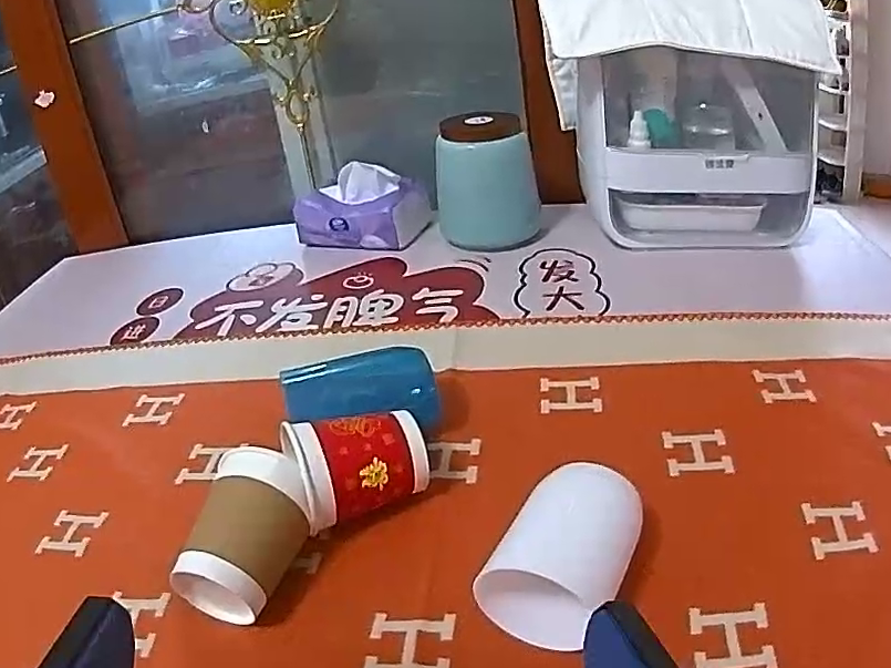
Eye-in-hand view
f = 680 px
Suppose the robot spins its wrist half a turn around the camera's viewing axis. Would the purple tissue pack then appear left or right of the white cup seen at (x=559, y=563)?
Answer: Right
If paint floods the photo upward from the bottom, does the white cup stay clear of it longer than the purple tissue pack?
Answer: No
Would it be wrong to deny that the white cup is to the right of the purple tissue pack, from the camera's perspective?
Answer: Yes
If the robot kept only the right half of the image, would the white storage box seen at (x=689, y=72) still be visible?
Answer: Yes
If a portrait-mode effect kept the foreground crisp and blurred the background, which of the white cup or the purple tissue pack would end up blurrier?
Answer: The purple tissue pack
